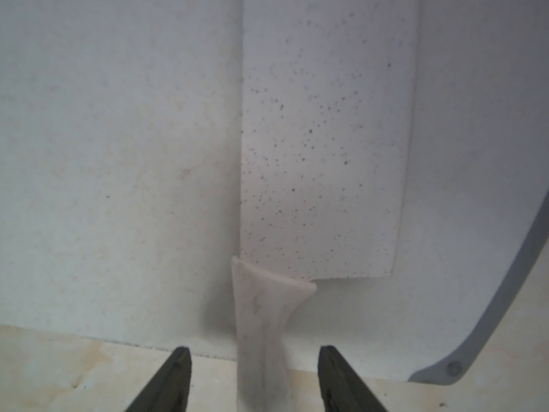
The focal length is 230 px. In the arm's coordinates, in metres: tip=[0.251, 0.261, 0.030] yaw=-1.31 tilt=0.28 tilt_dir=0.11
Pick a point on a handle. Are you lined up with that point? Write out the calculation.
Handle: at (261, 321)
Spot straight below the gripper: (254, 332)
Gap right in the image ≈ 0.003 m
Gap up in the image ≈ 0.004 m
Image right, in the arm's axes = (cos(yaw), sin(yaw)) = (cos(-1.31), sin(-1.31)) = (0.258, -0.966)
Image up, in the arm's axes = (-sin(yaw), cos(yaw)) = (0.966, 0.258)
Move = gap right × image right + gap up × image up = 0.003 × (0.258, -0.966) + 0.004 × (0.966, 0.258) = (0.005, -0.002) m
Target = tip + move = (0.251, 0.261) + (0.005, -0.002) = (0.256, 0.259) m
Length of the move = √(0.005² + (-0.002)²) = 0.005 m
Lined up (within 0.02 m)? 0.005 < 0.02, so yes
